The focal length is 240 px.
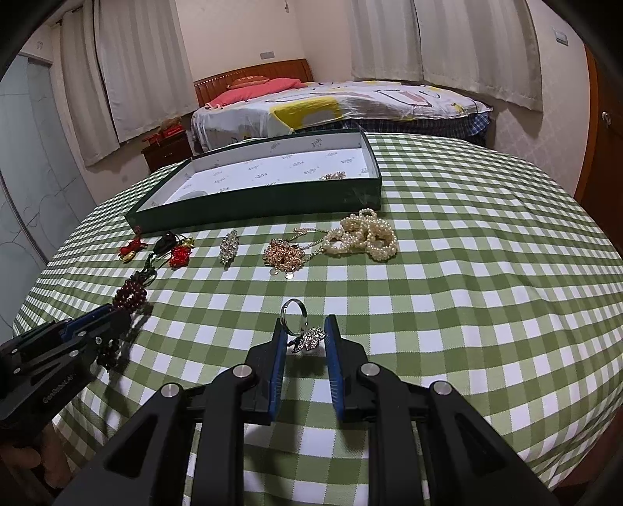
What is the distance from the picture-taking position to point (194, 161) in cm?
40.8

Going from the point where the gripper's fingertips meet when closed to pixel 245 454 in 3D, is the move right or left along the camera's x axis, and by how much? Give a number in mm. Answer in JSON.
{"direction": "left", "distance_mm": 30}

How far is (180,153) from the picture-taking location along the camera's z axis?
1856mm

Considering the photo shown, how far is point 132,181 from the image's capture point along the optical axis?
1.983 meters

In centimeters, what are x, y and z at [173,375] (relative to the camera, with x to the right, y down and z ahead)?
(-8.6, 7.2, 12.9)

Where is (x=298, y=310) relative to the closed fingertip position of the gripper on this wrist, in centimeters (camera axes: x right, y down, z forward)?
(-0.5, -0.8, 2.5)

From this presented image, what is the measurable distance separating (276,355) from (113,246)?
0.351m

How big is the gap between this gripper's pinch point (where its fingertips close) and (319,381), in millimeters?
28

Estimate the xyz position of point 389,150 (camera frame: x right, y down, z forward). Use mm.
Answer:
(143, -194, 347)

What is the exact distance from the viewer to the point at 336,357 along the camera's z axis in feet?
0.282

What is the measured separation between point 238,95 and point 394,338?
2.308 m

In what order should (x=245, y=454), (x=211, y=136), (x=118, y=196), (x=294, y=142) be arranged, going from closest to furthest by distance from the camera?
(x=245, y=454) < (x=294, y=142) < (x=118, y=196) < (x=211, y=136)

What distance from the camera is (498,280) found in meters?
0.137

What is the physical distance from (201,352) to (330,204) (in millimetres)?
170

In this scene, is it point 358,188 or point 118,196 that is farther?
point 118,196

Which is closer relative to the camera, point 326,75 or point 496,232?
point 496,232

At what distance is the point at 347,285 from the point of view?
0.532 ft

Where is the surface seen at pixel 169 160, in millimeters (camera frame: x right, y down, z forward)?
(-1266, -998, 1826)

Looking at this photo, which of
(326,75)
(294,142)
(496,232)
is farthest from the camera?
(326,75)

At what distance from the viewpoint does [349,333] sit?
13.6 centimetres

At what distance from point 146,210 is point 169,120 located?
2.262 metres

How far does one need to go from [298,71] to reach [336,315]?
10.213 ft

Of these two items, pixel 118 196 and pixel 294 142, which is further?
pixel 118 196

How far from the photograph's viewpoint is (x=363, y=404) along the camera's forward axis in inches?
2.49

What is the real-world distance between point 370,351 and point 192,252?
0.624ft

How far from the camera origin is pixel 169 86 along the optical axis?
1.574m

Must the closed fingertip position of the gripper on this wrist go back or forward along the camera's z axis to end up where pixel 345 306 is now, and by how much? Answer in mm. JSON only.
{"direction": "forward", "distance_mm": 21}
